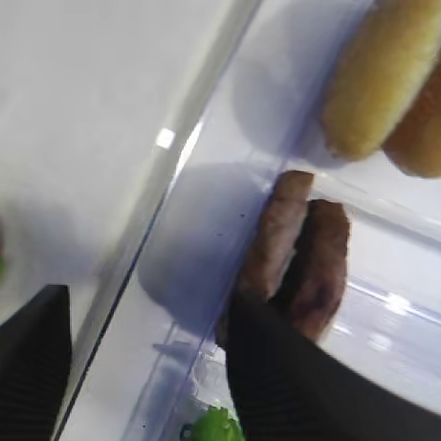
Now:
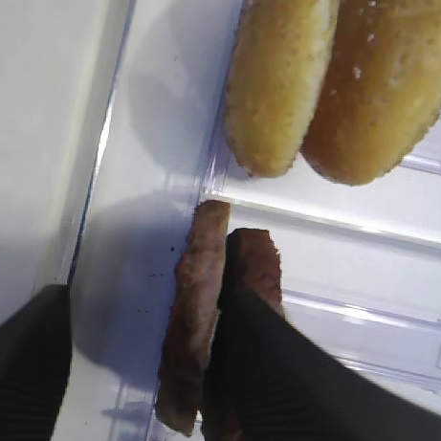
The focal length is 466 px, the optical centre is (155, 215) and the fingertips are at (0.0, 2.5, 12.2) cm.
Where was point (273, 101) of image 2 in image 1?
[378, 90]
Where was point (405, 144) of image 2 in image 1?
out of view
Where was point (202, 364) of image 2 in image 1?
[270, 291]
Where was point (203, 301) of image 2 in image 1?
[283, 239]
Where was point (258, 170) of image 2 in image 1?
[345, 150]
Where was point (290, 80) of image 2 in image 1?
[398, 73]
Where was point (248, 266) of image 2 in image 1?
[321, 226]
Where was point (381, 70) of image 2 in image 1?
out of view
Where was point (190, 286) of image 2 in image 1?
[274, 226]
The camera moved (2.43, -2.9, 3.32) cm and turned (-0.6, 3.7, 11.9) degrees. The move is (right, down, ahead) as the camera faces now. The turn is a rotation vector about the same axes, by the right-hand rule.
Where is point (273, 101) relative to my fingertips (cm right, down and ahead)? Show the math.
Match in image 1: (378, 90)
Lens distortion: small
Corrected for the turn = (378, 90) rotated by (0.6, -3.7, -11.9) degrees = (313, 49)
Shift in y = 49 − 101 = -52 px
Pixels from centre = 49 − 215 = -166 px
Depth = (focal length × move down − pixels from centre × move ahead) ÷ shift = (466 × (-2.9) − (-166) × 3.32) ÷ (-52) = (-1351.4 − (-551.12)) ÷ (-52) = -800.28 ÷ (-52) = 15.4 cm
Right of the camera = (x − centre x) × depth ÷ focal length = (273 − 155) × 15.4 ÷ 466 = 3.9 cm
Down from the camera = (y − centre y) × depth ÷ focal length = (101 − 215) × 15.4 ÷ 466 = -3.8 cm
From the fingertips = (right, down, depth) − fingertips = (3.9, -3.8, 15.4) − (0.0, 2.5, 12.2) = (3.9, -6.3, 3.2) cm
Would closing now pinch that exact spot? no
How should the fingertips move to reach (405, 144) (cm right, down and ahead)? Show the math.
Match in image 1: out of view, so can't triangulate
Estimated depth ≈ 15.9 cm
Right of the camera = (x − centre x) × depth ÷ focal length = (405 − 155) × 15.9 ÷ 466 = 8.5 cm
Down from the camera = (y − centre y) × depth ÷ focal length = (144 − 215) × 15.9 ÷ 466 = -2.4 cm
From the fingertips = (right, down, depth) − fingertips = (8.5, -2.4, 15.9) − (0.0, 2.5, 12.2) = (8.5, -4.9, 3.7) cm
Would closing now pinch that exact spot? no
